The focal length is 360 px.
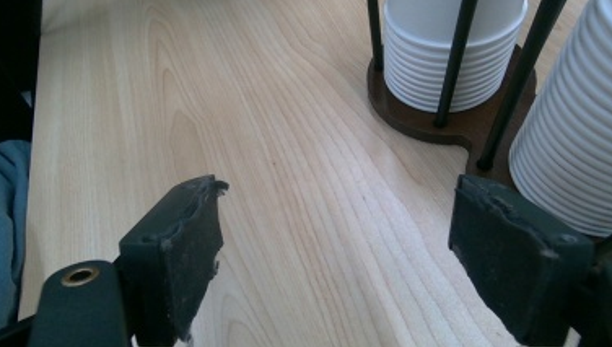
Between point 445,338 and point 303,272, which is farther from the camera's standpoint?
point 303,272

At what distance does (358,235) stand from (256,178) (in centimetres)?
7.8

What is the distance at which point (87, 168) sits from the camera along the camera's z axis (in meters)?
0.270

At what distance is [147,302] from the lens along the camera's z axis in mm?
68

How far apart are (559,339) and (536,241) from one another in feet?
0.068

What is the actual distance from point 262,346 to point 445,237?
0.365 feet

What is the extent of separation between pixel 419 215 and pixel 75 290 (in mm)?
174

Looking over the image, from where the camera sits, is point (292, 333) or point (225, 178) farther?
point (225, 178)

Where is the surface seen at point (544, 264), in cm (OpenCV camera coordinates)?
(4.3, 1.7, 6.4)

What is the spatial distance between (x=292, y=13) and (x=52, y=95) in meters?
0.235

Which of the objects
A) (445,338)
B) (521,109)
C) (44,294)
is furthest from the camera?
(521,109)

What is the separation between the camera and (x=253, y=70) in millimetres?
295

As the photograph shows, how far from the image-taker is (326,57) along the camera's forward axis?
0.287 m

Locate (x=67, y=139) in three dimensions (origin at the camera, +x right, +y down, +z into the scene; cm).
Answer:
(-19.8, -2.8, 29.3)

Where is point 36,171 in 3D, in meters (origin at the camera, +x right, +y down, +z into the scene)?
(-0.213, -0.001, 0.279)

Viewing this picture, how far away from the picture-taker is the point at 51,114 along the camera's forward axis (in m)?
0.315

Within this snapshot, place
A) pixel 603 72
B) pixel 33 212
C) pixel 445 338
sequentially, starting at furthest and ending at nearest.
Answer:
pixel 33 212 → pixel 445 338 → pixel 603 72

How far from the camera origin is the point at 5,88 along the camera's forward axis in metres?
0.372

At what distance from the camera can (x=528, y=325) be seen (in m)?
0.068

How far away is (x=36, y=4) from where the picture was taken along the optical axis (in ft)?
1.237

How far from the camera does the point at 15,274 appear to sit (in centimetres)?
22.8

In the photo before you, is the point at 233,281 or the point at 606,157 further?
the point at 233,281

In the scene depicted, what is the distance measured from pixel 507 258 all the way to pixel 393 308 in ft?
0.371
